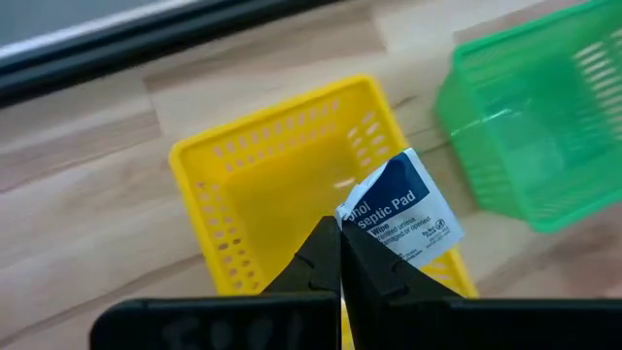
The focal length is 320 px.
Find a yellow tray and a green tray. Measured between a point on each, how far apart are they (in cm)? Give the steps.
Yellow tray: at (262, 185), depth ≈ 21.0 cm
Green tray: at (530, 126), depth ≈ 23.7 cm
Difference across the image ≈ 20.3 cm
Depth difference = 23.7 - 21.0 = 2.7 cm
Distance = √(difference across the image² + depth difference²) = √(20.3² + 2.7²) = 20.5 cm
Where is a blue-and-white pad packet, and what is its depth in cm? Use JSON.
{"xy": [400, 211], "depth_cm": 11.0}
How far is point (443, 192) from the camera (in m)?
0.225
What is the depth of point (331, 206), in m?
0.213
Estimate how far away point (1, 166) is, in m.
0.199
